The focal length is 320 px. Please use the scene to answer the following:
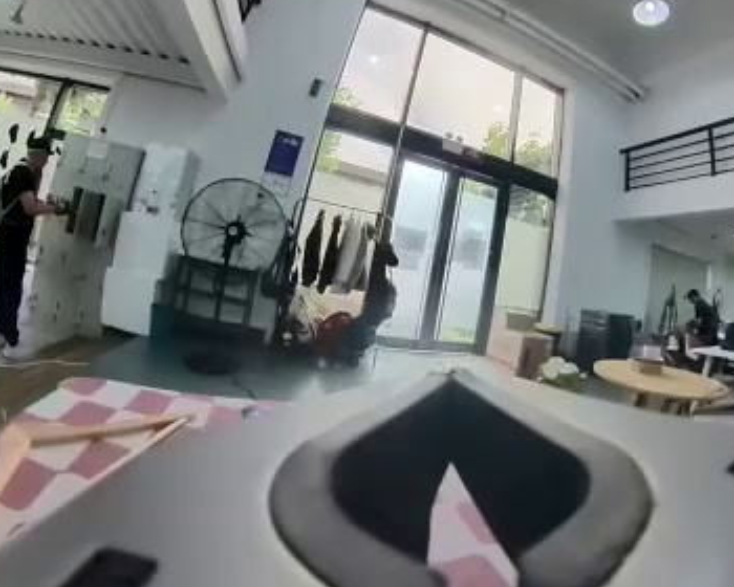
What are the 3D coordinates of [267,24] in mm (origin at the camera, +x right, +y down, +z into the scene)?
(-1317, -2930, 2807)

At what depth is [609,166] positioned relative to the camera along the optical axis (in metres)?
3.918

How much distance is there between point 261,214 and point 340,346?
1.471 meters

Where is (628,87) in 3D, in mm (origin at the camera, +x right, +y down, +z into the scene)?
(4353, -3388, 3394)

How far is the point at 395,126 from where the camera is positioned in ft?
11.483

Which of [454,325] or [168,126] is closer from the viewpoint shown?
[168,126]

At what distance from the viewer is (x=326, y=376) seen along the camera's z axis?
2.753 metres

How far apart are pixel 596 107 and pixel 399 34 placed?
3571 mm

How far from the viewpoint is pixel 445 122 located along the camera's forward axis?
364.1 cm

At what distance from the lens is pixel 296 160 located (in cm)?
311.2

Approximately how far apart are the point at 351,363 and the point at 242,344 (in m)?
1.039

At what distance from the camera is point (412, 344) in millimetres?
3935

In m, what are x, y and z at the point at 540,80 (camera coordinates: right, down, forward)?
(2.712, -3.410, 3.811)

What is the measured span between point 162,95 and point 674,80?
714.9 cm

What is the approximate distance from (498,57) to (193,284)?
500.3cm

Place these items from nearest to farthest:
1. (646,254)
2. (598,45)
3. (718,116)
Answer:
(718,116), (598,45), (646,254)

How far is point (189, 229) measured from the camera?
2.441m

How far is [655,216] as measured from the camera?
3364 mm

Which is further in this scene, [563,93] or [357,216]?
[563,93]

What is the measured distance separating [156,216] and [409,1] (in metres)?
3.937

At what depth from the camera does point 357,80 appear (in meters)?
3.340

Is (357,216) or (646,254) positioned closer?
(357,216)

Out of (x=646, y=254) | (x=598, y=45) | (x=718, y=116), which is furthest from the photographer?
(x=646, y=254)
